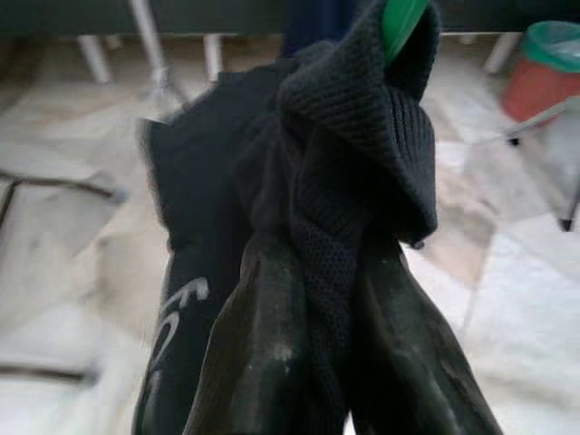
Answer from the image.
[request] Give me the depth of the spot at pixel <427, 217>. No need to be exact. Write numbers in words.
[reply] Seven centimetres.
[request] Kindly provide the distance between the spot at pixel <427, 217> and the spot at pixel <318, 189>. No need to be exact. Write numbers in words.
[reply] Two centimetres.
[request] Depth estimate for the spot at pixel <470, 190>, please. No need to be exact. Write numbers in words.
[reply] One hundred seven centimetres.
